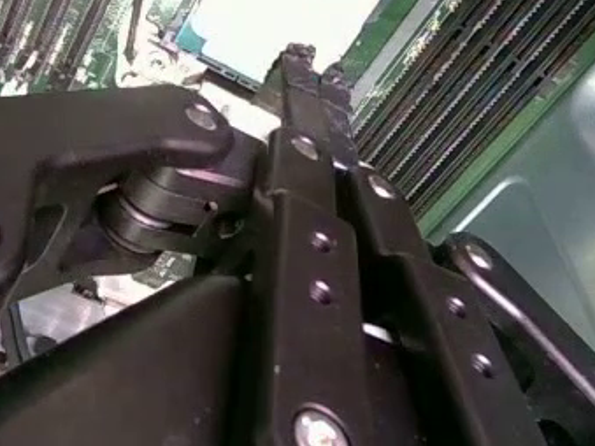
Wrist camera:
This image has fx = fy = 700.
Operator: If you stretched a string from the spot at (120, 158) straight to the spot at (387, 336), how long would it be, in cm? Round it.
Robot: I'd say 4 centimetres.
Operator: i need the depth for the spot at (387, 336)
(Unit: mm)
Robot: It's about 98 millimetres away.
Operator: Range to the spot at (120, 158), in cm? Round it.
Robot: 10 centimetres.
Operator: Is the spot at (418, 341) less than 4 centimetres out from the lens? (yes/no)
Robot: No
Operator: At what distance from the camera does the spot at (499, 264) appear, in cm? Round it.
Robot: Its depth is about 12 centimetres.
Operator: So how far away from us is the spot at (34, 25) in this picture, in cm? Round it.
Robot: Close to 20 centimetres.
